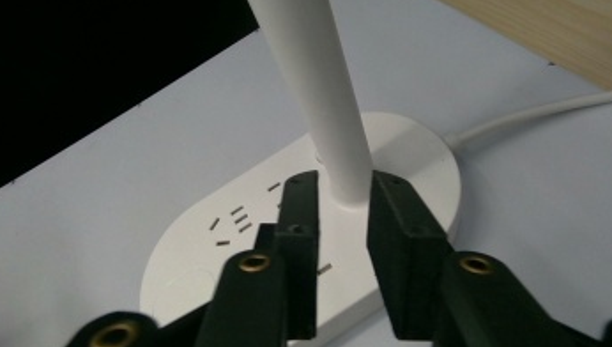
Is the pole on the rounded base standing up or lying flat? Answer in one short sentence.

The pole is standing up from the base.

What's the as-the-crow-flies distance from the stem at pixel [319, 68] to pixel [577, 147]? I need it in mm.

Roughly 168 mm.

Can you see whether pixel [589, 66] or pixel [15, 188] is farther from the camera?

Pixel [15, 188].

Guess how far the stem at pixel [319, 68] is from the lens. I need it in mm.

Roughly 125 mm.

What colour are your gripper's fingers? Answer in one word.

Black

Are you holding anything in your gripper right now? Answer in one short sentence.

No, nothing appears to be clamped between the fingers.

